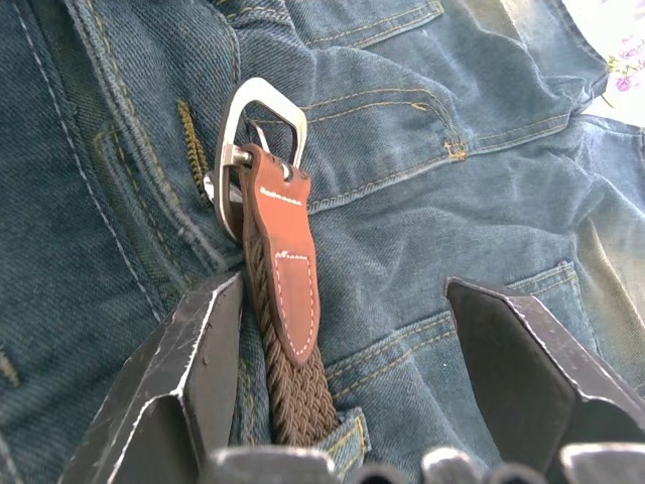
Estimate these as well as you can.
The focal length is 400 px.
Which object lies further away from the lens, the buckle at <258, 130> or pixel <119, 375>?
buckle at <258, 130>

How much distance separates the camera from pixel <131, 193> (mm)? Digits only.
100

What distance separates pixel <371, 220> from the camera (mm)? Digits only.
159

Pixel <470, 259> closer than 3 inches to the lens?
nope

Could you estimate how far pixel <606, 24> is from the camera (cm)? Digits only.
38.8

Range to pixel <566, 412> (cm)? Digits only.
6.0

